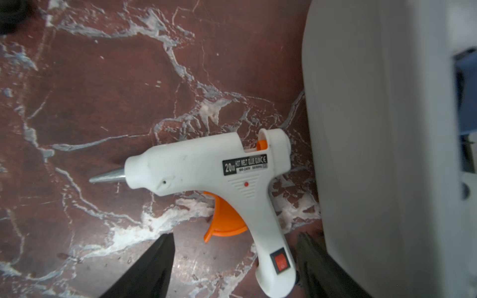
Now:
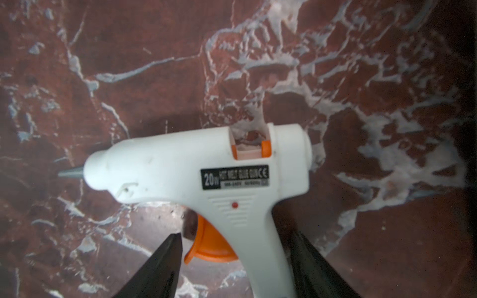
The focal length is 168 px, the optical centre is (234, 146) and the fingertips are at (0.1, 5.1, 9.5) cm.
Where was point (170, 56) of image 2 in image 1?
[124, 134]
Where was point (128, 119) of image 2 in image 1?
[82, 181]
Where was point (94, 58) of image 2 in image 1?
[52, 131]
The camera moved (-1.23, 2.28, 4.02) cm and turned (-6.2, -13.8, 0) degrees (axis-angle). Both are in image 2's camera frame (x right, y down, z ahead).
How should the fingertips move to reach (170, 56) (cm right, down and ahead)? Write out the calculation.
Same point in image 1: (124, 134)
Lens distortion: small, but non-square pixels can throw off triangulation
Depth by eye ≈ 8.8 cm
Right of the camera ≈ -3.4 cm
Down from the camera ≈ -4.4 cm
Offset = (right, down, depth) - fingertips = (-3.4, -4.4, 8.8) - (0.1, 5.1, 9.5) = (-3.5, -9.5, -0.7) cm
Between the fingers? no
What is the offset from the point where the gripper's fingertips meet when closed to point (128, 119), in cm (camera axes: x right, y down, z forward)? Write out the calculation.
Same point in image 1: (82, 181)
Lens distortion: small, but non-square pixels can throw off triangulation
Depth by eye ≈ 9.6 cm
Right of the camera = (x - centre x) * depth / focal length = (128 - 234) * 9.6 / 168 = -6.1 cm
Down from the camera = (y - centre y) * depth / focal length = (119 - 146) * 9.6 / 168 = -1.5 cm
Offset = (right, down, depth) - fingertips = (-6.1, -1.5, 9.6) - (0.1, 5.1, 9.5) = (-6.2, -6.6, 0.1) cm
Between the fingers? no
